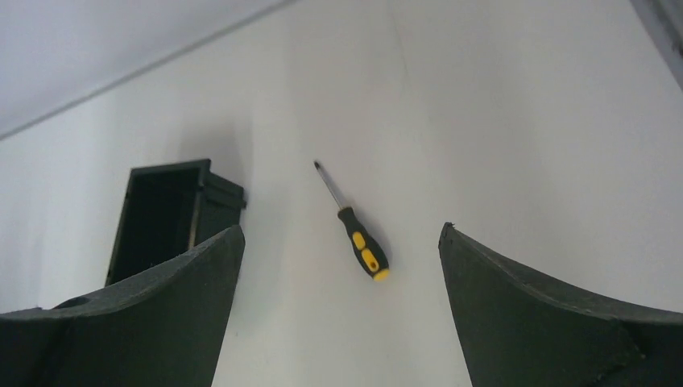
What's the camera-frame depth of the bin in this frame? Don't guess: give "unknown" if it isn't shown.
42.2 cm
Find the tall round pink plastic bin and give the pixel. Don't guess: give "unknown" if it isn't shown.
unknown
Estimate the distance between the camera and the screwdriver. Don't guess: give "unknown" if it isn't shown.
33.0 cm
